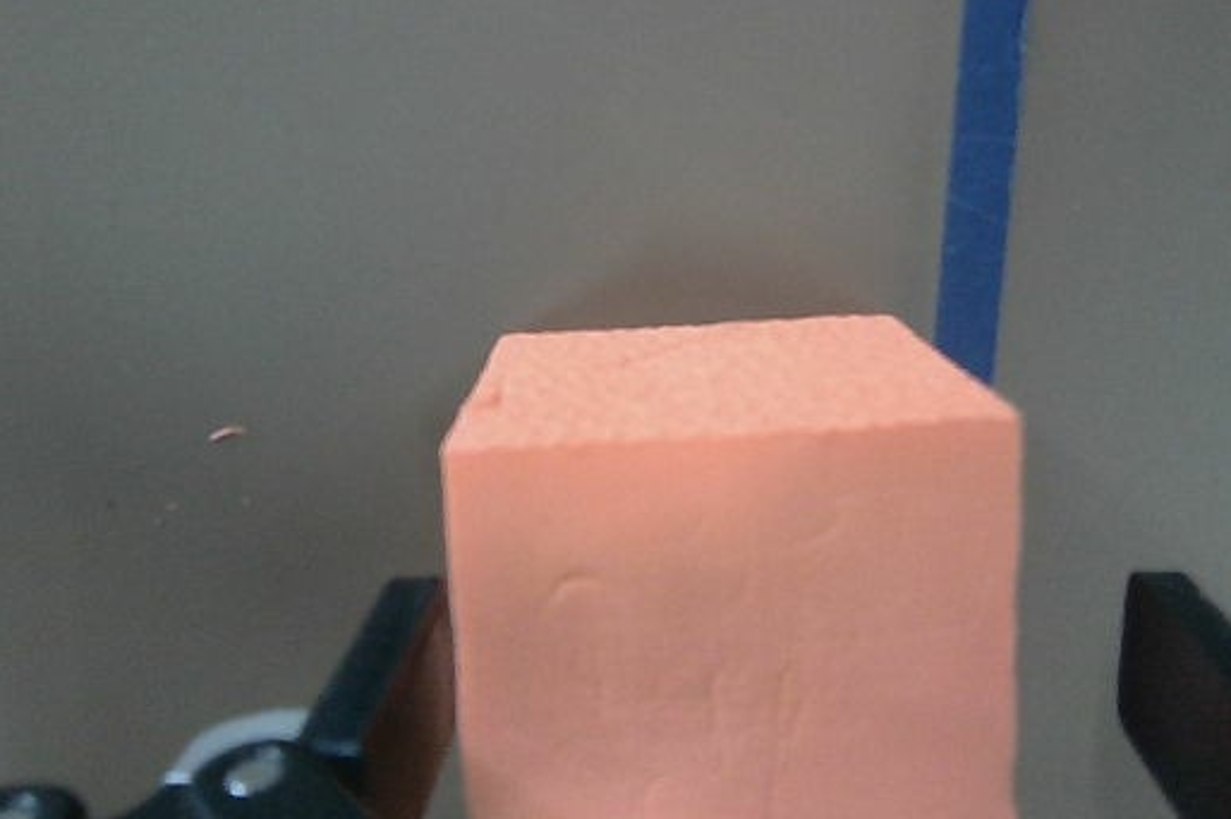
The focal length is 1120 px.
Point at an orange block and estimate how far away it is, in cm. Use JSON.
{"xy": [734, 537], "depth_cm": 11.1}
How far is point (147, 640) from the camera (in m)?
0.171
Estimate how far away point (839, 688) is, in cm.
11.4
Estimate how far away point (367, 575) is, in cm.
17.2
